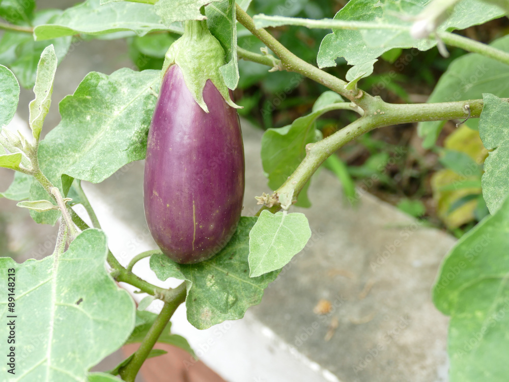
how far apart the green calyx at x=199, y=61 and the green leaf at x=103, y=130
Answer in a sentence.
I'd say 3.0 inches.
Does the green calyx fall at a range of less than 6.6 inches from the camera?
no
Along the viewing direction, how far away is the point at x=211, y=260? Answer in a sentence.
Its depth is about 17.4 inches.
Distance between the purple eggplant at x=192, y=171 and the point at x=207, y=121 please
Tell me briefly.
Estimated: 1.1 inches.
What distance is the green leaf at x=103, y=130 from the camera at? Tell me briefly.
Estimated at 17.0 inches.
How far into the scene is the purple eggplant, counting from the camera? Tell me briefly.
About 15.6 inches.
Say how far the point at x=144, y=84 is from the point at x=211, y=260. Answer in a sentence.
They're about 4.4 inches apart.
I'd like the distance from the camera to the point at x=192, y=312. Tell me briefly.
Roughly 16.7 inches from the viewpoint.
